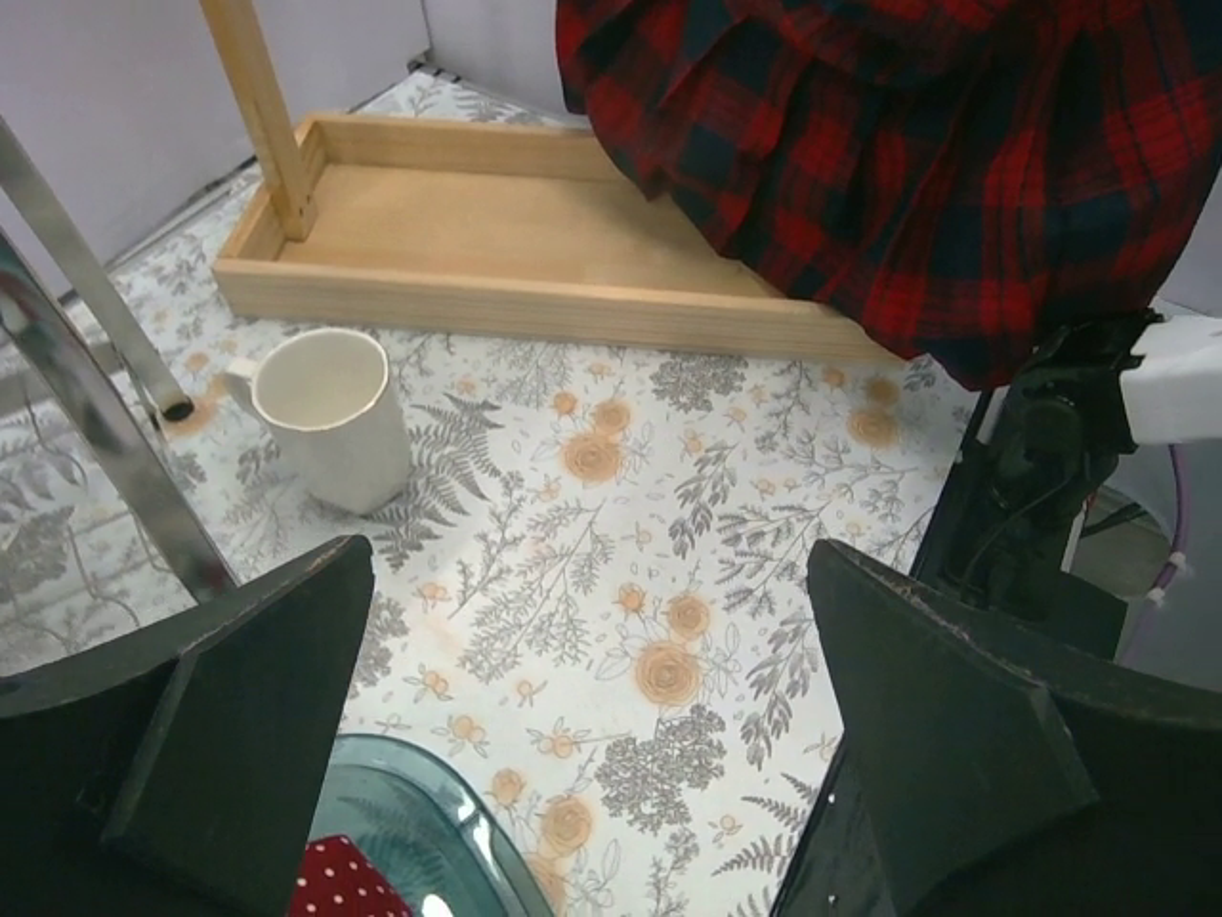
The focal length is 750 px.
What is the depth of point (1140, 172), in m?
0.382
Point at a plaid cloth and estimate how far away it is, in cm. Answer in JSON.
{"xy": [974, 176], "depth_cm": 43.0}
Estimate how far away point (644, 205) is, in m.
0.728
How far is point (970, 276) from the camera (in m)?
0.448
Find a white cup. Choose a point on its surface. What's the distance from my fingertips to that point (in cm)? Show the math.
Where the fingertips would meet: pixel (589, 556), depth ~ 14.9 cm
White cup: pixel (319, 390), depth ~ 48.1 cm
Ahead = object depth - fingertip depth = 48.1 - 14.9 = 33.2 cm
Right of the fingertips ~ -17.6 cm
Down from the fingertips ~ -6.6 cm
Straight-line distance = sqrt(ahead**2 + right**2 + down**2) = sqrt(33.2**2 + (-17.6)**2 + (-6.6)**2) = 38.2 cm
